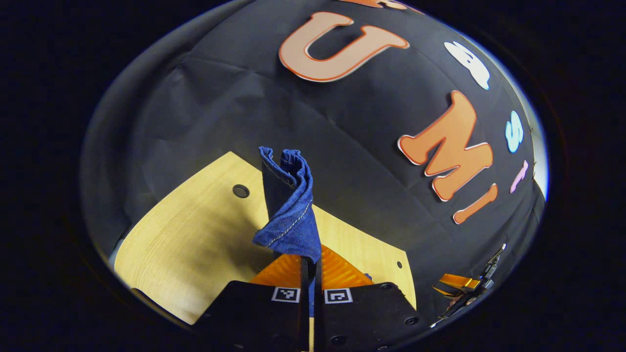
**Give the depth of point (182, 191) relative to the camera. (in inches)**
13 in, roughly.

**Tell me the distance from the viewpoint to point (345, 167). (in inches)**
Estimated at 20 in.

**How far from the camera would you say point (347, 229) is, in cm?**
It's roughly 68 cm from the lens.

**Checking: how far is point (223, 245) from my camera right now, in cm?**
Around 30 cm.

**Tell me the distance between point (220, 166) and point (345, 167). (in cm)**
approx 44 cm

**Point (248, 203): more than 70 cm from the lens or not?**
nope

